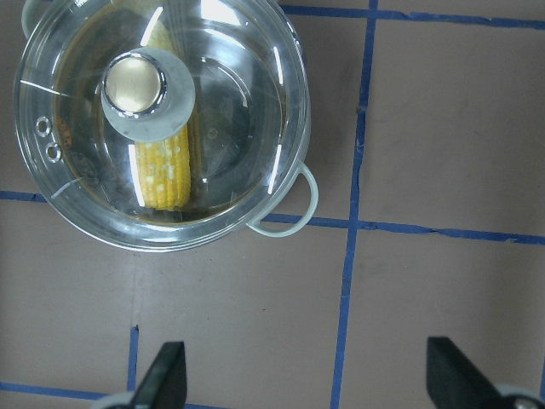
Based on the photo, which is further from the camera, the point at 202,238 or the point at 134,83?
the point at 202,238

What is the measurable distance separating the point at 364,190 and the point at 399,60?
0.494 ft

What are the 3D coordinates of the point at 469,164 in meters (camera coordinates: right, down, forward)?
(0.219, -0.046, 0.444)

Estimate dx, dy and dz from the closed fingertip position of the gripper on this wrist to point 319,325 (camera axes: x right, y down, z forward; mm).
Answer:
(41, 84, 303)

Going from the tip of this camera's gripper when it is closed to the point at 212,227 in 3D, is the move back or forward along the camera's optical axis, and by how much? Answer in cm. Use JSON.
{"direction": "forward", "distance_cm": 17.1}

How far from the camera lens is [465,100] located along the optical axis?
441 millimetres

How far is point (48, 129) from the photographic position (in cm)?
31.5

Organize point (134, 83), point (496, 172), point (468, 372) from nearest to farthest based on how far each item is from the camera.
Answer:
point (468, 372)
point (134, 83)
point (496, 172)

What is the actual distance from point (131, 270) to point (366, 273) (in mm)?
277

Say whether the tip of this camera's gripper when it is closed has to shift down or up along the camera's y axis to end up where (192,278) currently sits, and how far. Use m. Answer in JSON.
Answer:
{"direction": "down", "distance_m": 0.030}

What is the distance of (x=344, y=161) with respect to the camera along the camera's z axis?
0.452m

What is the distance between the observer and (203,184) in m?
0.413

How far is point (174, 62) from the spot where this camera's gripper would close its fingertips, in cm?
22.4

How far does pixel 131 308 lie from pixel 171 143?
22.4 cm

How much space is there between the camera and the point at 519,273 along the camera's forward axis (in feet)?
1.464

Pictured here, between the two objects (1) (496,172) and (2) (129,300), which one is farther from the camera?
(2) (129,300)

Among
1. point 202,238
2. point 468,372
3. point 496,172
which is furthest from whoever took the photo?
point 496,172

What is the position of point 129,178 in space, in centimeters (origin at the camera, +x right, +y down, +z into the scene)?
(-13.7, -2.5, 37.4)

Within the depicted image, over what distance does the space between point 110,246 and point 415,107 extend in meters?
0.389

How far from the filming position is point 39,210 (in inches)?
18.78

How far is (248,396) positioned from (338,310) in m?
0.150

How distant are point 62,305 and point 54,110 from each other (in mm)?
252

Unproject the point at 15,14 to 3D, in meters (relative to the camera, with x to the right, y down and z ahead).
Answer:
(-0.309, -0.227, 0.469)

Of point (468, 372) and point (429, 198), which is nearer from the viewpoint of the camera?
point (468, 372)

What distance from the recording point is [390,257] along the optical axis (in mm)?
454

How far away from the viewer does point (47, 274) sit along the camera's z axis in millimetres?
480

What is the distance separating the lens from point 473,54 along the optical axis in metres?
0.438
